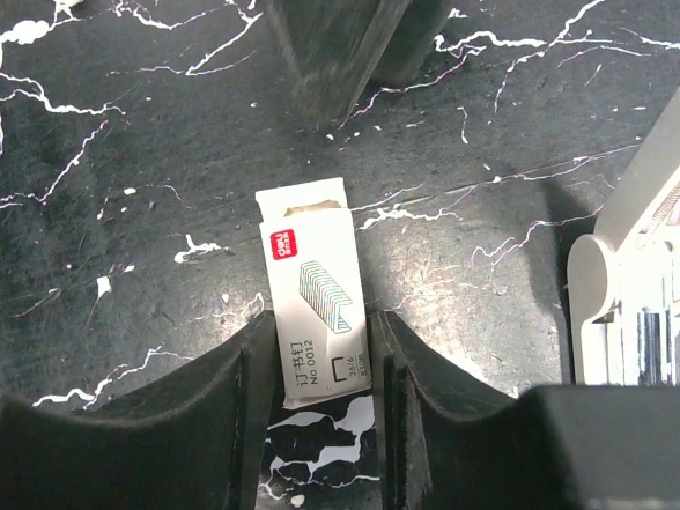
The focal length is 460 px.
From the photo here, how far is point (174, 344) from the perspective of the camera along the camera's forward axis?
6.12 inches

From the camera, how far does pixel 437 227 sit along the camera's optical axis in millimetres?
155

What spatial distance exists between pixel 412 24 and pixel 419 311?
0.288ft

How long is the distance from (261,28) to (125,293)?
10.5 cm

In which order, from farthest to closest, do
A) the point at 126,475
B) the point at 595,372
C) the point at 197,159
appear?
the point at 197,159 > the point at 595,372 > the point at 126,475

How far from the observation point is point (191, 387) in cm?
8.2

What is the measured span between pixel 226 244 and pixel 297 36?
0.078 m

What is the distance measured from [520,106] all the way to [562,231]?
0.150 ft

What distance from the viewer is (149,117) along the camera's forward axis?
0.163 metres

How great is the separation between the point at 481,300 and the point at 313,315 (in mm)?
58

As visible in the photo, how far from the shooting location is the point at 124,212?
0.526ft

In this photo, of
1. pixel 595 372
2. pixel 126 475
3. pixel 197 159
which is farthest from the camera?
pixel 197 159

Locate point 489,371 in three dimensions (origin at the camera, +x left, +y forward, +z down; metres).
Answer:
(-0.050, 0.150, 0.039)

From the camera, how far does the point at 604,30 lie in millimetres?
159

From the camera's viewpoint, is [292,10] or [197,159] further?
[197,159]

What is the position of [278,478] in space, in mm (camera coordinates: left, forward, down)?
(21, 150, 75)

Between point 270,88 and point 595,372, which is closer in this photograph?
point 595,372

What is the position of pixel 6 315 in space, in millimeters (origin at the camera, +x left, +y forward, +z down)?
(116, 159, 21)

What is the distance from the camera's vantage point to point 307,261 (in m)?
0.136

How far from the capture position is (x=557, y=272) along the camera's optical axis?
152 mm

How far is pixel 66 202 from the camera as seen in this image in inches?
6.35

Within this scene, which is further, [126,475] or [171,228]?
[171,228]

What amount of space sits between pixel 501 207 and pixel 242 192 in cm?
8.9
